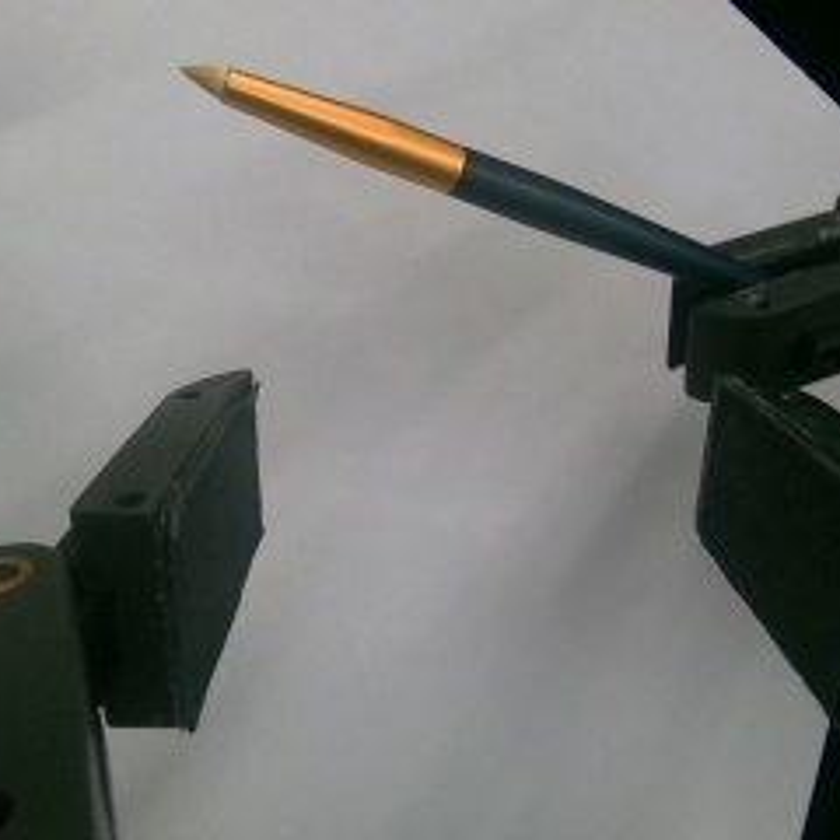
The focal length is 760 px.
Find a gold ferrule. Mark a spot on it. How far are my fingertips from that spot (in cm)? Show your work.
Where the fingertips would meet: pixel (474, 433), depth ≈ 11.2 cm
Gold ferrule: pixel (393, 148), depth ≈ 10.6 cm
Forward = object depth - fingertip depth = 10.6 - 11.2 = -0.6 cm
Right of the fingertips ≈ -1.2 cm
Down from the fingertips ≈ -4.0 cm
Total distance = √(forward² + right² + down²) = √((-0.6)² + (-1.2)² + (-4.0)²) = 4.2 cm
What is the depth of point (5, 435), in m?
0.16
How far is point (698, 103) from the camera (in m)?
0.35
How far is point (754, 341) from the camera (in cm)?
13.5
